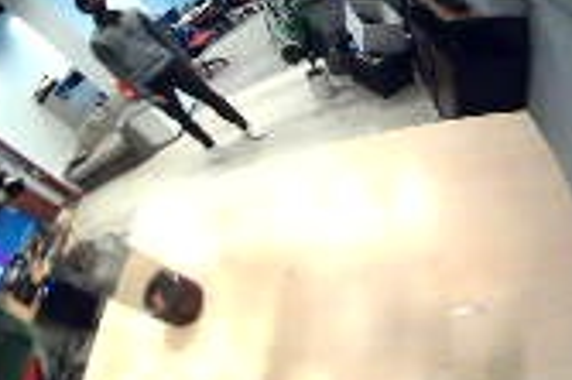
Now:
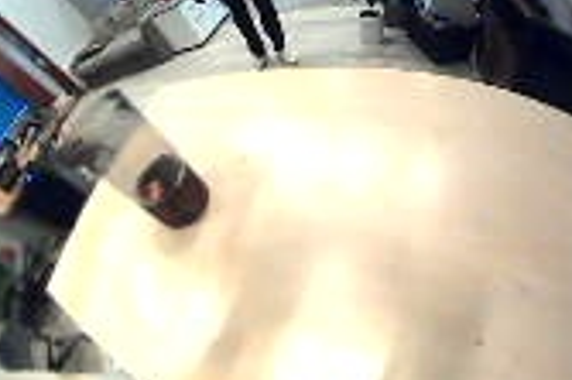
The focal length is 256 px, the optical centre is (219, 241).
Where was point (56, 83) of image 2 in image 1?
[53, 191]
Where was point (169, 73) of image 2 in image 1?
[154, 168]
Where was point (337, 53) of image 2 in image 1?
[296, 116]
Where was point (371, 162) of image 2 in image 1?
[324, 239]
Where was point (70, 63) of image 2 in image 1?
[62, 170]
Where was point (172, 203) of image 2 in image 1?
[174, 309]
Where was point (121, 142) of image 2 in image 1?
[125, 276]
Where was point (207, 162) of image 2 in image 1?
[197, 265]
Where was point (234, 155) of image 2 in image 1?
[217, 256]
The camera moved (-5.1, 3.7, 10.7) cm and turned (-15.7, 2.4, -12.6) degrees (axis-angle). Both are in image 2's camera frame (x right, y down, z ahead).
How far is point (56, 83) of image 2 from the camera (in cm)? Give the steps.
Match in image 1: (53, 191)
Lens distortion: too large to triangulate
Depth: about 322.5 cm
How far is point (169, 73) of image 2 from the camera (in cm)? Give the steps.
Match in image 1: (154, 168)
Lens distortion: too large to triangulate
Depth: about 237.2 cm
